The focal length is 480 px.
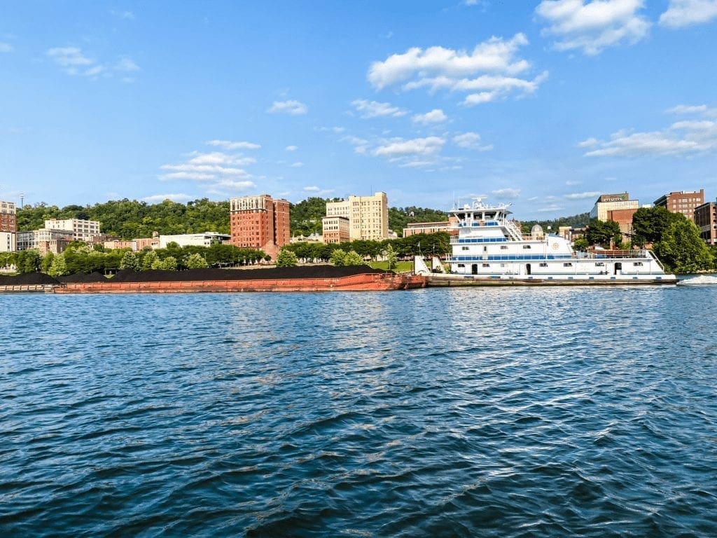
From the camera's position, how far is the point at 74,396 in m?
16.4

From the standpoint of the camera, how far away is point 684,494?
8.96 m

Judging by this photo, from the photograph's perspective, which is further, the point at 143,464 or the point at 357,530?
the point at 143,464

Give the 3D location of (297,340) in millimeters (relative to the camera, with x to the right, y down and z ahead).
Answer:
(-3460, 4060, 27703)

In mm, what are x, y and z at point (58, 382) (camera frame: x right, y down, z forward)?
(-11360, 4308, 18359)

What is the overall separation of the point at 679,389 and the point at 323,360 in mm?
13475

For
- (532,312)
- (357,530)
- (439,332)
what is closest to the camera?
(357,530)

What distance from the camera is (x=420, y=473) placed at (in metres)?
10.0

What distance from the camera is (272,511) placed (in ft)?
27.8

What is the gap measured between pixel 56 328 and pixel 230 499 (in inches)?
1317

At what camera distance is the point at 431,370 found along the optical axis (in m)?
19.3

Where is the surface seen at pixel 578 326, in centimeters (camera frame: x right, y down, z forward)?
(1409, 365, 3103)

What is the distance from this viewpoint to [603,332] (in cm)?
2827

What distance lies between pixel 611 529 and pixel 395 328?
23893 millimetres

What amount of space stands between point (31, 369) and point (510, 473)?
67.5ft

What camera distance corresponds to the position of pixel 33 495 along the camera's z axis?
30.6 ft

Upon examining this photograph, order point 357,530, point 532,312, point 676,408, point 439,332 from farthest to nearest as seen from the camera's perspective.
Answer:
point 532,312 → point 439,332 → point 676,408 → point 357,530

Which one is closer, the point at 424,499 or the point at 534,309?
the point at 424,499

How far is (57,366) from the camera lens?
21.6m

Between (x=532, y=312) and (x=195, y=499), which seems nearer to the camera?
(x=195, y=499)

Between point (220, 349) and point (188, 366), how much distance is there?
4009 millimetres

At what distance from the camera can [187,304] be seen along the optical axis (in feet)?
190

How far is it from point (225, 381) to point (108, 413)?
14.4 ft
